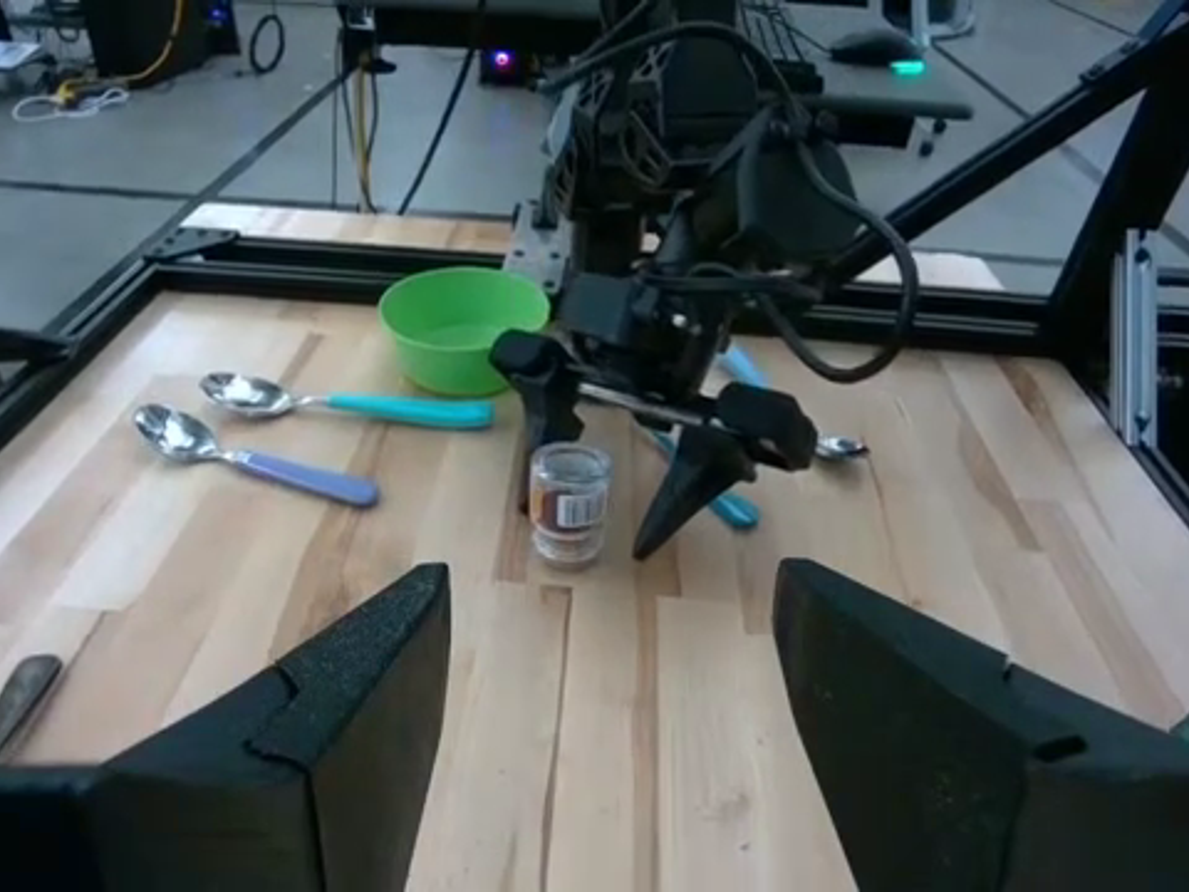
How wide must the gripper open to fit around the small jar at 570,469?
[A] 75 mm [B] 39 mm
[B] 39 mm

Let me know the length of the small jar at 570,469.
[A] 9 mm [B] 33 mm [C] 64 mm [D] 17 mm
[C] 64 mm

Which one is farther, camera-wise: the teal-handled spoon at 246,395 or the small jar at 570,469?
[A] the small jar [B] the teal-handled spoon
[B] the teal-handled spoon

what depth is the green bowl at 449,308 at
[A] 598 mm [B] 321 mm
[A] 598 mm

